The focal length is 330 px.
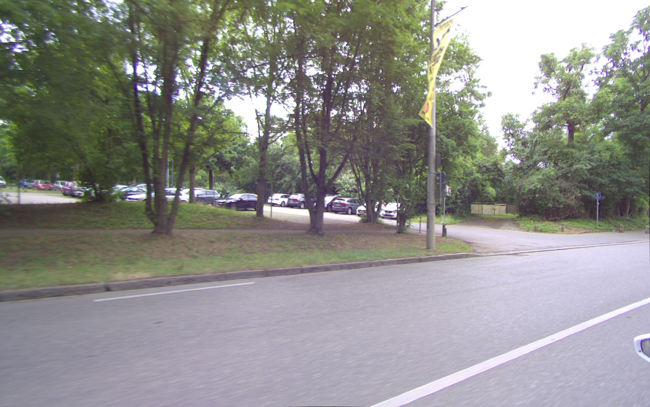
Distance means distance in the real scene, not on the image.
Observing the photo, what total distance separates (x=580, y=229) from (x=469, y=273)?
21306 mm

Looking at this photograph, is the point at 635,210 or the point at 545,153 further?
the point at 635,210

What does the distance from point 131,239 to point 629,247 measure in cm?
1901

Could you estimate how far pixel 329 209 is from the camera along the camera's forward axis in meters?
35.1

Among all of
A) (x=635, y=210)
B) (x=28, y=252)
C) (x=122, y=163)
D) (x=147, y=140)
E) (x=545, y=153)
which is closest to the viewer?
(x=28, y=252)

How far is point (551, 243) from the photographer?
15.2 metres

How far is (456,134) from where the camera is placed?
15.4m

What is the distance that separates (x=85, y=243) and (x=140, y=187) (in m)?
2.20

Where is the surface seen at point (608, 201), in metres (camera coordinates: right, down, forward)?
(24.41, -0.40, 28.98)

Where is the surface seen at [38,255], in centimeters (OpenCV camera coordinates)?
(-702, 115, 811)

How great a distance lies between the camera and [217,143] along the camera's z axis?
10.9 m

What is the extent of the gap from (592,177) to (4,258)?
34829mm

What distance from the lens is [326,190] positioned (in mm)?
13322

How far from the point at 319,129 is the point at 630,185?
2870 centimetres

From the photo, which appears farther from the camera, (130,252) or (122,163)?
(122,163)

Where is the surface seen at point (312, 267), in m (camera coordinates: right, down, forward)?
(-0.38, 1.46, 8.31)

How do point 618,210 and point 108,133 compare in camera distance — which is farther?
point 618,210

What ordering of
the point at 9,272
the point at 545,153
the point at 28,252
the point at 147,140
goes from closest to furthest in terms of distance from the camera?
the point at 9,272 → the point at 28,252 → the point at 147,140 → the point at 545,153

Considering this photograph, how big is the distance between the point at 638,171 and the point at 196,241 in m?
34.1

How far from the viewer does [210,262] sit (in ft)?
26.6

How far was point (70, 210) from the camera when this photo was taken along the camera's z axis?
1530cm

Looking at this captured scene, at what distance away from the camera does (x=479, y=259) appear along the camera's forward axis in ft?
33.7

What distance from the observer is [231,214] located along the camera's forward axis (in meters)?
18.7
